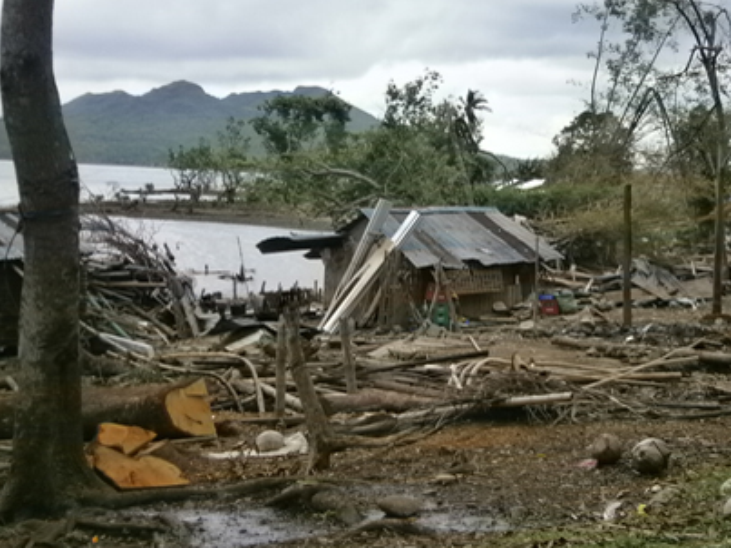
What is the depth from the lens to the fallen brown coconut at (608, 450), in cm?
853.1
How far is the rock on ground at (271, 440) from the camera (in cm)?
932.0
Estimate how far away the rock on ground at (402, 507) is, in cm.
701.8
